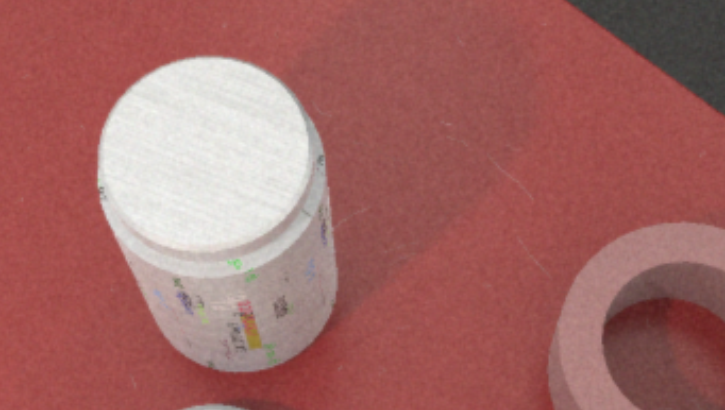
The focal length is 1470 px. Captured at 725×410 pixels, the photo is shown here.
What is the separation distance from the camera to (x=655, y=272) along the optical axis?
25.95 inches

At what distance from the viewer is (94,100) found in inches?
29.18

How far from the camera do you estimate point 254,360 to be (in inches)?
26.10

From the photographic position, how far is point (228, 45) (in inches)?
29.60

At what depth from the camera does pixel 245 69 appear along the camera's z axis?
1.884 feet
